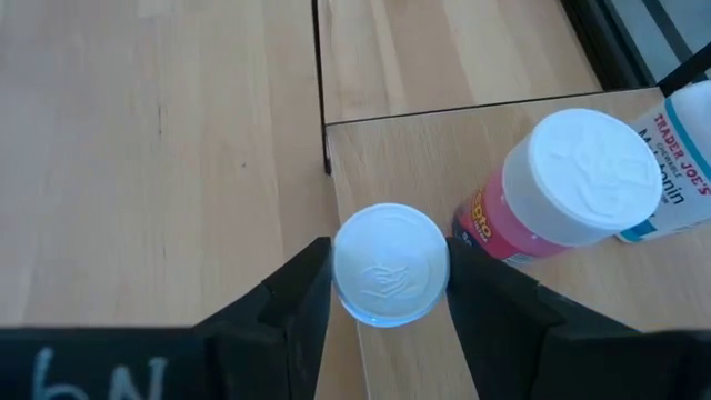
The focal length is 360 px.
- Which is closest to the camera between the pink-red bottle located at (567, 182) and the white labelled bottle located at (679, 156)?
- The pink-red bottle
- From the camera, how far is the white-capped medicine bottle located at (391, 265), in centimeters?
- ~10.0 centimeters
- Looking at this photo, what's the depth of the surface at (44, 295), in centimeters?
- ~19.5 centimeters
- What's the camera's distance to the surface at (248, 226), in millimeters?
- ~214 millimeters
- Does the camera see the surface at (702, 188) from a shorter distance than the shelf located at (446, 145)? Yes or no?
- Yes
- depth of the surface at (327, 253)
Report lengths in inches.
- ~3.7 inches
